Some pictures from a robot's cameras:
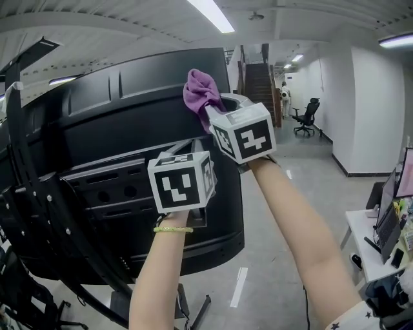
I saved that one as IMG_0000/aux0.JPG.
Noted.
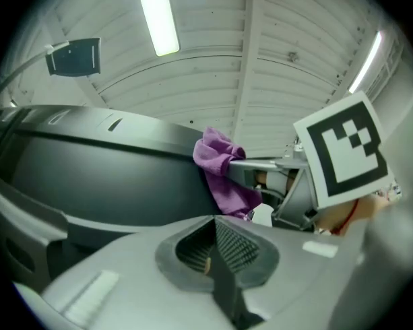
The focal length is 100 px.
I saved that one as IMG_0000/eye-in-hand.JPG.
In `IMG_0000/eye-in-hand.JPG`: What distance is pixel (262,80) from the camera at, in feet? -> 3.4
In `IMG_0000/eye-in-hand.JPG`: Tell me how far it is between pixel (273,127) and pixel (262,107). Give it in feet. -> 2.1
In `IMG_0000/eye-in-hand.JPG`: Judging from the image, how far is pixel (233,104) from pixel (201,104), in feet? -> 1.6
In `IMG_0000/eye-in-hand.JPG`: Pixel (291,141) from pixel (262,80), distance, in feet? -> 6.8
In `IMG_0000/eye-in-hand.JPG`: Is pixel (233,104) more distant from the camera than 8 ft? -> No
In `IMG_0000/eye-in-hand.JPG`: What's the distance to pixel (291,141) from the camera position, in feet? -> 7.4
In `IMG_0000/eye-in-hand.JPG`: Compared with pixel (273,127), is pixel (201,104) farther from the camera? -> No
